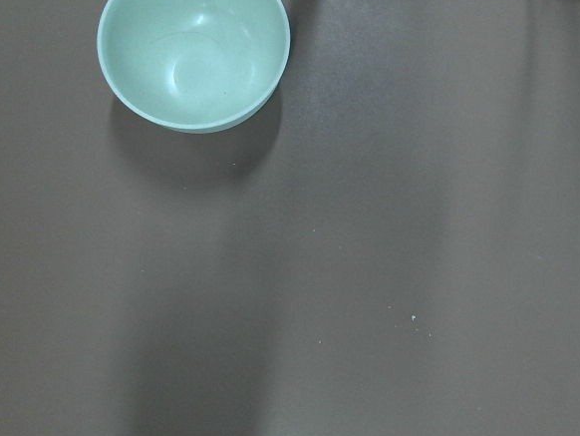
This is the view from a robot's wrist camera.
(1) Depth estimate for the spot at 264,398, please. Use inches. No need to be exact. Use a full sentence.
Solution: The range from the camera to the spot at 264,398 is 13 in.
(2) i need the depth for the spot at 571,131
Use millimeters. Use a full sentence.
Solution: The distance from the camera to the spot at 571,131 is 373 mm.
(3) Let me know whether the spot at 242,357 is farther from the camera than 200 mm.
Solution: yep
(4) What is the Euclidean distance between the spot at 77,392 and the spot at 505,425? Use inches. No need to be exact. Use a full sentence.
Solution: Going straight from the spot at 77,392 to the spot at 505,425 covers 12 in.
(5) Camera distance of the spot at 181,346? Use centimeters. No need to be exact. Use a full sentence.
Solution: From the viewpoint of this photo, the spot at 181,346 is 34 cm away.
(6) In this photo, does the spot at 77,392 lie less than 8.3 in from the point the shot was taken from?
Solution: nope
